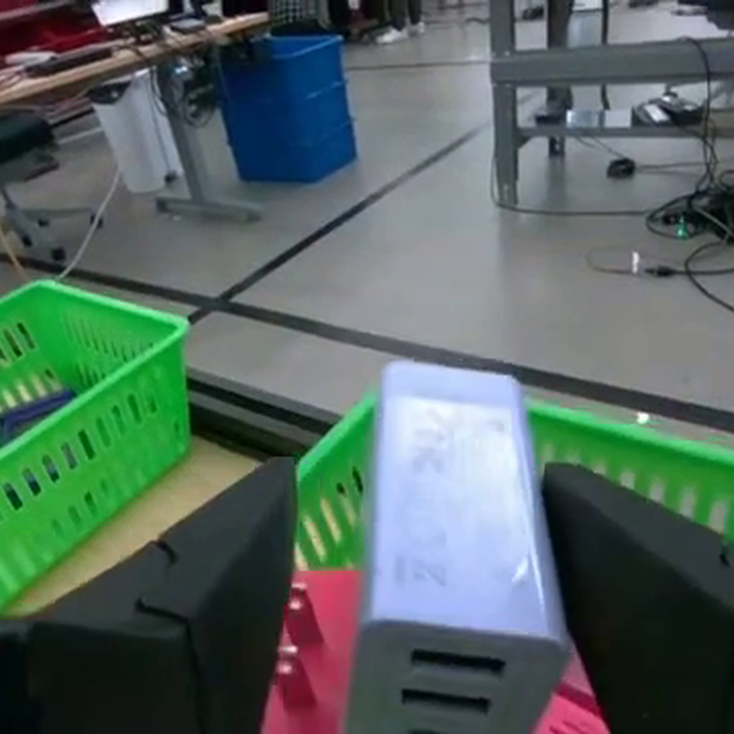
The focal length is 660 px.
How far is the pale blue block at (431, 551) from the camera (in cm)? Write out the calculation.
Physical size ≈ 2.4 cm
Opposite edges: (366, 546), (553, 562)
Apparent size = √((553 − 366)² + (562 − 546)²) = 188 px
Depth = focal length × physical size ÷ apparent size = 660 × 2.4 ÷ 188 = 8.4 cm
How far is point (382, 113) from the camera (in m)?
3.972
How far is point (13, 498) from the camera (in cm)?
21.1
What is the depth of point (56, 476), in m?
0.219
